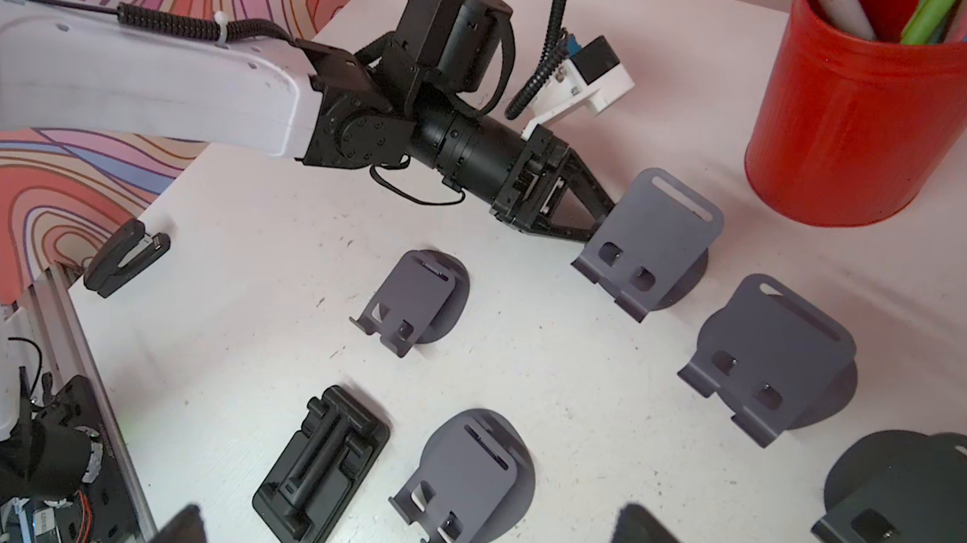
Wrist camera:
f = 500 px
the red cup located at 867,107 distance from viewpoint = 27.1 cm
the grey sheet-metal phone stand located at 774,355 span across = 10.1 cm
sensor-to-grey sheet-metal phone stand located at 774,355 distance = 28.3 cm
